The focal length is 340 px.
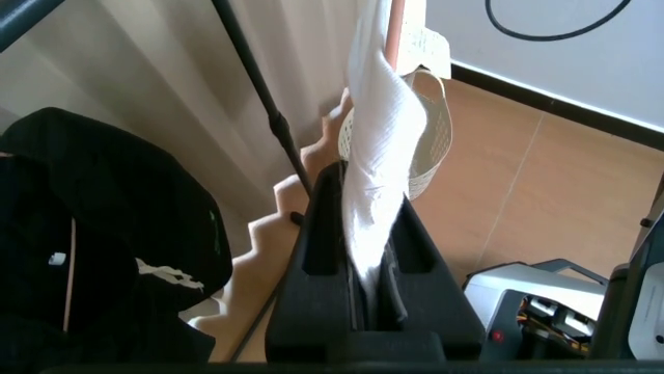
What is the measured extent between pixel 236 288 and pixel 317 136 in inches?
27.92

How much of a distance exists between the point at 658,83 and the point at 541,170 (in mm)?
431

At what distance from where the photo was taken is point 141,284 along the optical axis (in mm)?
420

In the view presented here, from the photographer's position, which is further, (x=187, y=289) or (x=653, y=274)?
(x=187, y=289)

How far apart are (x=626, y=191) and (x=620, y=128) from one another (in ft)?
0.83

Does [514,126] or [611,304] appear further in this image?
[514,126]

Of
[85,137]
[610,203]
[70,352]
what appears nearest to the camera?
[70,352]

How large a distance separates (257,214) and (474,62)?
111.5 cm

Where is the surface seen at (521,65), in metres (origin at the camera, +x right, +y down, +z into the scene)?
(0.762, -0.483, 1.323)

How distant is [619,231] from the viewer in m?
1.17

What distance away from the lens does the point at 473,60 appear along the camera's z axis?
142.9 centimetres

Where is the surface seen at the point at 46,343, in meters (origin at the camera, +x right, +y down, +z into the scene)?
(-0.262, 0.144, 0.311)

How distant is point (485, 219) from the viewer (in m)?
1.29

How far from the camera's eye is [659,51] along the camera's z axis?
3.363ft

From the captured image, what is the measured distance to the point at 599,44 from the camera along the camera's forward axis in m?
1.10

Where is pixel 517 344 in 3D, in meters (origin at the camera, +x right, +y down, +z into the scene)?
(0.552, 0.458, 0.979)

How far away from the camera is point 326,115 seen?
142.4 centimetres

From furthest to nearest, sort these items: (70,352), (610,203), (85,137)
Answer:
(610,203) → (85,137) → (70,352)

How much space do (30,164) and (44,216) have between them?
2.51 inches

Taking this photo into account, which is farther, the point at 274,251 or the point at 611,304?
the point at 274,251

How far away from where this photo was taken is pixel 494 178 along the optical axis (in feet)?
4.43

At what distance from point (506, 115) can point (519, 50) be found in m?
0.28

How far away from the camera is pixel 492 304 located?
0.97 meters
